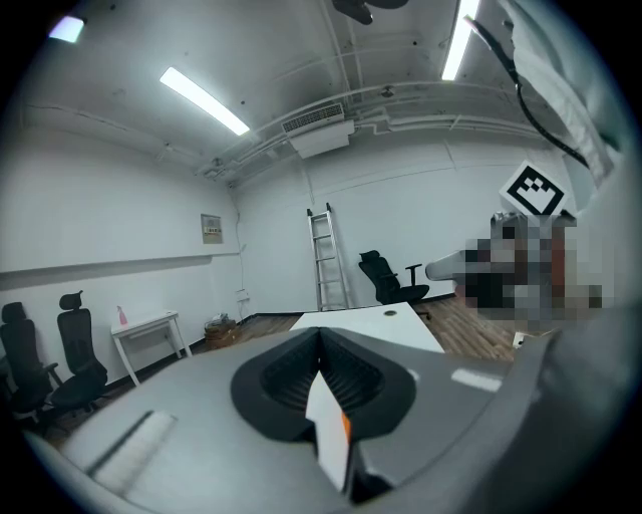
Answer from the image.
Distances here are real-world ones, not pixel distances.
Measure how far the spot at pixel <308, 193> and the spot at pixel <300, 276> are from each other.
1.4 m
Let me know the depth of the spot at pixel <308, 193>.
2.4 m
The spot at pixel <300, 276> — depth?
2.5 m
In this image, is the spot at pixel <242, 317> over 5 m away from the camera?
no
